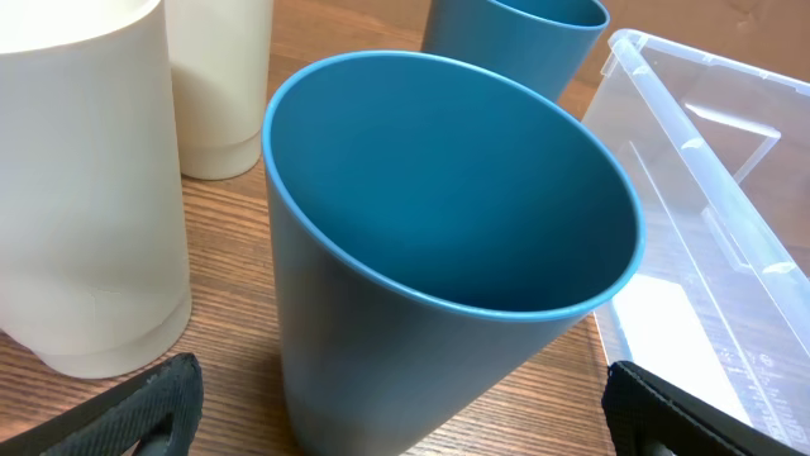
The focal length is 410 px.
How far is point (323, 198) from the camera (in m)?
0.135
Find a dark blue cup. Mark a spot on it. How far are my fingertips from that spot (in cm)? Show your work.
Where the fingertips would meet: at (402, 375), depth: about 9.5 cm
Dark blue cup: at (442, 241), depth: about 16.2 cm
Forward = object depth - fingertip depth = 16.2 - 9.5 = 6.7 cm
Right of the fingertips: about 1.5 cm
Down from the fingertips: about -2.9 cm
Distance = sqrt(forward^2 + right^2 + down^2) = sqrt(6.7^2 + 1.5^2 + (-2.9)^2) = 7.5 cm
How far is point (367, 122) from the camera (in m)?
0.129
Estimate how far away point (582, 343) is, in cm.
27.7
